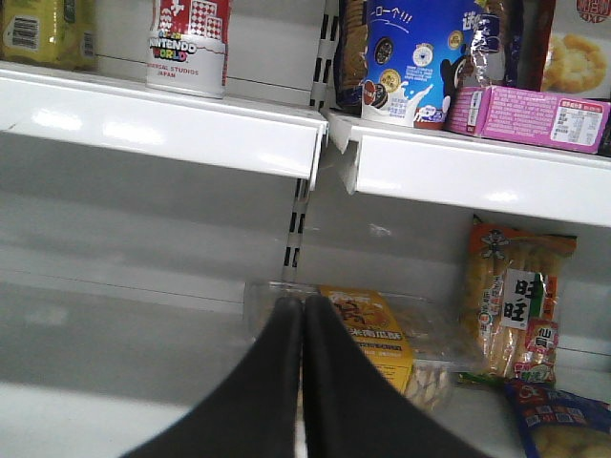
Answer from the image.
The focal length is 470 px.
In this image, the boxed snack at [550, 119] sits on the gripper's right.
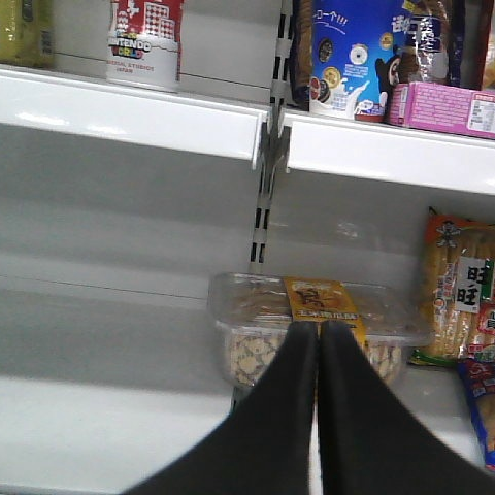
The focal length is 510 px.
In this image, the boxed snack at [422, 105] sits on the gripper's right.
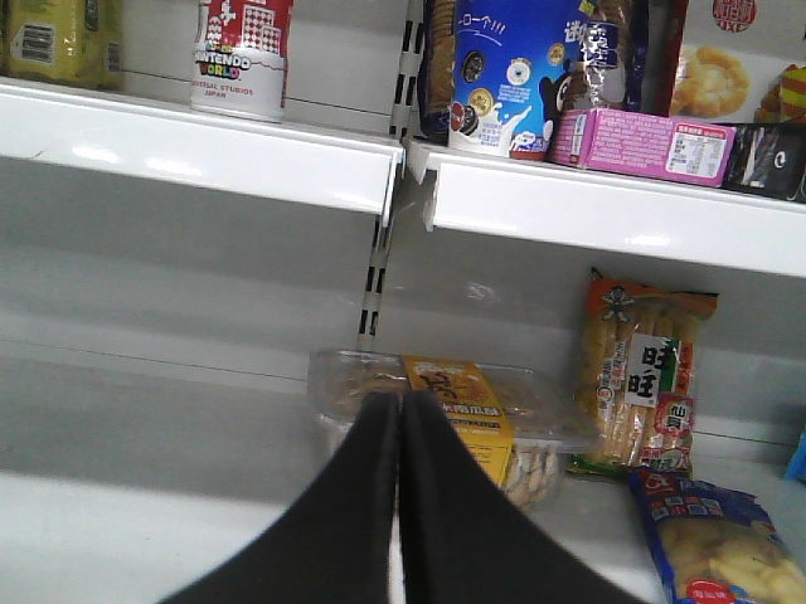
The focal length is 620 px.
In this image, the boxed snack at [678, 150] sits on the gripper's right.
